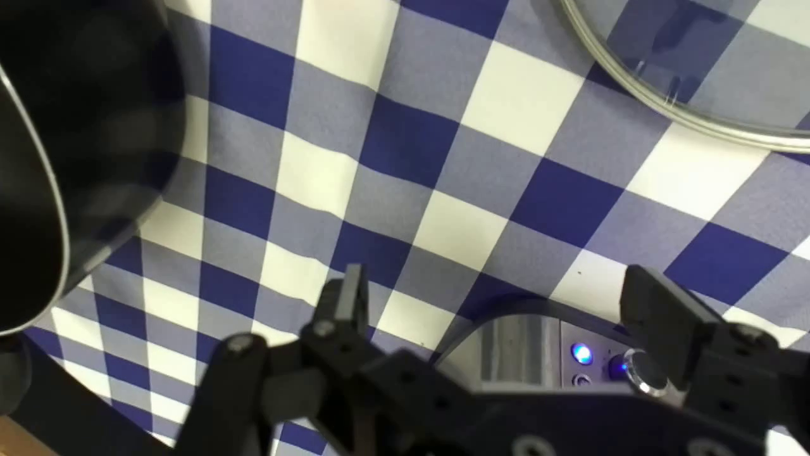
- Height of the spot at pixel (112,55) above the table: 6 cm
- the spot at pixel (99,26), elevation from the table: 6 cm
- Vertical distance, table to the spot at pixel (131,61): 5 cm
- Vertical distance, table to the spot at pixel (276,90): 0 cm
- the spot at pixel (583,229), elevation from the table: 0 cm
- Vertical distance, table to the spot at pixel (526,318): 2 cm
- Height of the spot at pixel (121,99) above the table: 6 cm
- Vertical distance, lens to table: 22 cm
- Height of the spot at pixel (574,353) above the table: 4 cm
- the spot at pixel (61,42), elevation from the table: 8 cm
